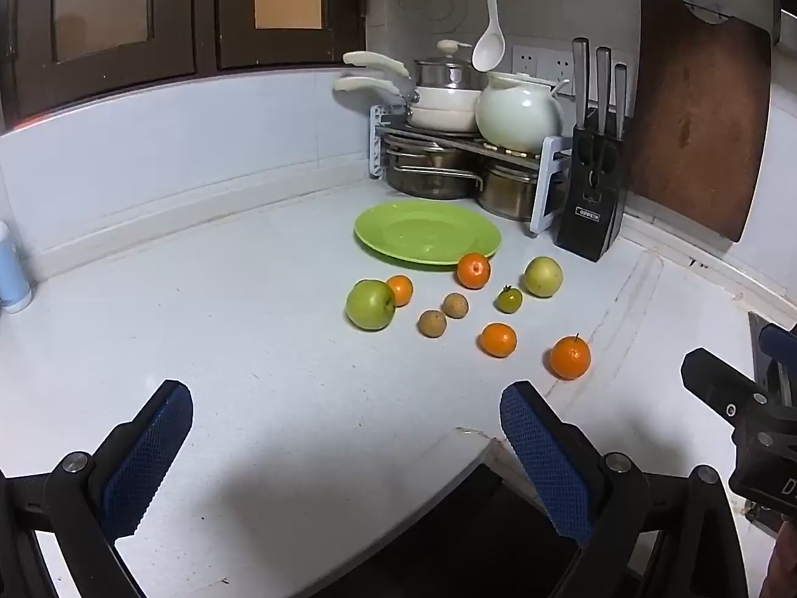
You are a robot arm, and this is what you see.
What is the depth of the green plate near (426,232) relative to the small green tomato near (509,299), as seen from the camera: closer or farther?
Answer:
farther
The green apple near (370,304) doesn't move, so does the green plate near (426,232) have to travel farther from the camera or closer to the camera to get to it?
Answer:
closer
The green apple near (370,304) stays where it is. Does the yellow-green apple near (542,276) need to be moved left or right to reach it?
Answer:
left
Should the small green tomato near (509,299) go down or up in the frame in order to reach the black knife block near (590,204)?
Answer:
up
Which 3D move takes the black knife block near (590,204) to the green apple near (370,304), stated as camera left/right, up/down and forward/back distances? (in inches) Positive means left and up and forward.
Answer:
(14.0, -5.5, -4.9)
